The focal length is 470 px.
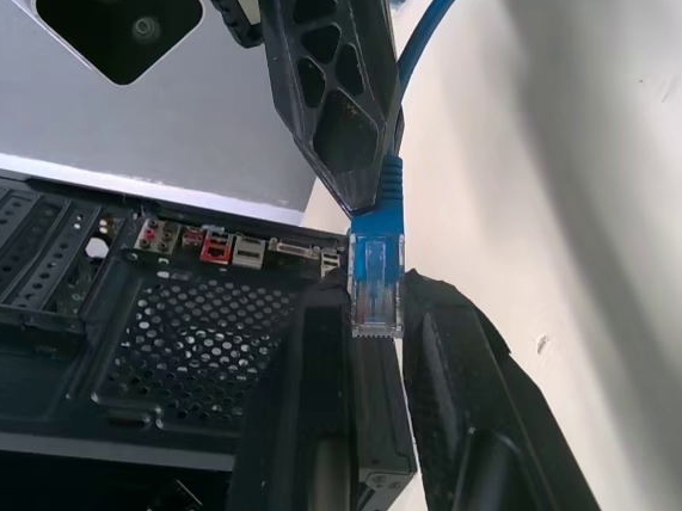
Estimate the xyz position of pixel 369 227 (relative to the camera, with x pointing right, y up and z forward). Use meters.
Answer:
(0.006, 0.006, 0.102)

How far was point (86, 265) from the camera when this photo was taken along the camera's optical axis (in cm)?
31.8

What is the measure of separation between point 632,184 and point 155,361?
246mm

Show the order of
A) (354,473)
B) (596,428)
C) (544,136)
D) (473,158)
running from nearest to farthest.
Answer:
(354,473) < (596,428) < (544,136) < (473,158)

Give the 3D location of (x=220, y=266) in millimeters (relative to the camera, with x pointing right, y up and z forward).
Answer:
(-89, -8, 349)

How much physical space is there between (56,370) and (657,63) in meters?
0.293

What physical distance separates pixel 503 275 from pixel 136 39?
153mm

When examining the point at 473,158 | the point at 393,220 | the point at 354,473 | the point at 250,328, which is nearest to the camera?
the point at 354,473

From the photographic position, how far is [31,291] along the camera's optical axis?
0.946 ft

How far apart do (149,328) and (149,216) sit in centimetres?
12.1

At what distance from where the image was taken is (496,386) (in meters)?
0.065

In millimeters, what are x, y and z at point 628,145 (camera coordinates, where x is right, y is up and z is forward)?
(81, 31, 131)

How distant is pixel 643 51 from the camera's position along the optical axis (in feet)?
0.433

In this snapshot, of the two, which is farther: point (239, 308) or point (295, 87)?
point (239, 308)

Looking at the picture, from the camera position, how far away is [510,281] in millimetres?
181

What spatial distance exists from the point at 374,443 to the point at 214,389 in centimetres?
8.9

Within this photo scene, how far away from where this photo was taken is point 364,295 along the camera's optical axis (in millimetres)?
98

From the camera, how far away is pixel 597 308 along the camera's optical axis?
0.438 ft

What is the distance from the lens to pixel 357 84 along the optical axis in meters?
0.104

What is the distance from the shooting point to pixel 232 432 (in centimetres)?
23.2

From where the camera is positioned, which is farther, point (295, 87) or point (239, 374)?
point (239, 374)

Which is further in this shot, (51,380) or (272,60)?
(51,380)

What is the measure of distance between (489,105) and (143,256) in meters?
0.253
